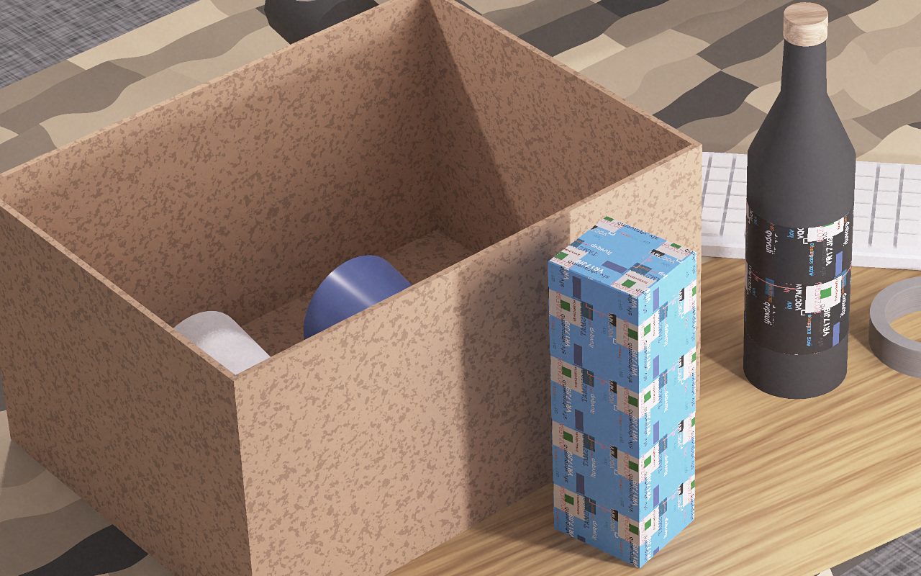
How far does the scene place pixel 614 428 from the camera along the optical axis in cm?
213.8

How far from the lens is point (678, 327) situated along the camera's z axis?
83.42 inches

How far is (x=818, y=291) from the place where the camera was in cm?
228.7

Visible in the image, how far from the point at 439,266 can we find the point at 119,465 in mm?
384

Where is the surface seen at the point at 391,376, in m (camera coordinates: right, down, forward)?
(-0.045, 0.058, 2.111)

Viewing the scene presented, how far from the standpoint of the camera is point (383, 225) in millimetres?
2488

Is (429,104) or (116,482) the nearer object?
(116,482)

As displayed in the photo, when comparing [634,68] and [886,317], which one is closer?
[886,317]

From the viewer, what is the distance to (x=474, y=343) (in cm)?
215.2

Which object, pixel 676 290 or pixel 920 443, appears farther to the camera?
pixel 920 443

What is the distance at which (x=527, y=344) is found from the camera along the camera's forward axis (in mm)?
2189

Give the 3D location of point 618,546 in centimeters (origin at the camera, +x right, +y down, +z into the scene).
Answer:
(10.7, 17.5, 219.5)

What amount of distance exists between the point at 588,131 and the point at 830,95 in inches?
16.80

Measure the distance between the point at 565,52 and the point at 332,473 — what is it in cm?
72.9

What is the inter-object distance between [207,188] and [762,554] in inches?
19.20

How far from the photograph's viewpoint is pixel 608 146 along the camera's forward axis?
2.299m

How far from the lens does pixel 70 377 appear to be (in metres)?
2.208
